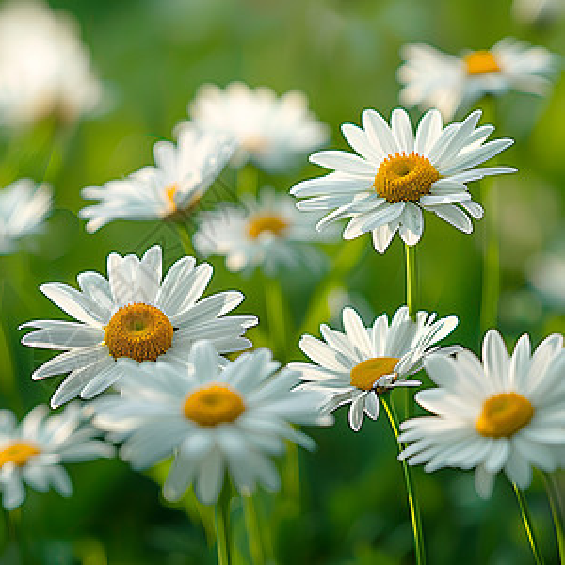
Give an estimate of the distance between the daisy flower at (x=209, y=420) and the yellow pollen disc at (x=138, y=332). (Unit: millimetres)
45 mm
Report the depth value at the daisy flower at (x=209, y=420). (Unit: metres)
0.313 m
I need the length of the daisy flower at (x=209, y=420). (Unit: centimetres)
4.8 cm
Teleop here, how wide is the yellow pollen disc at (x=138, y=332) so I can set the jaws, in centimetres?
1.5 cm
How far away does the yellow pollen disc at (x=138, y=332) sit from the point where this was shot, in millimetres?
352 mm
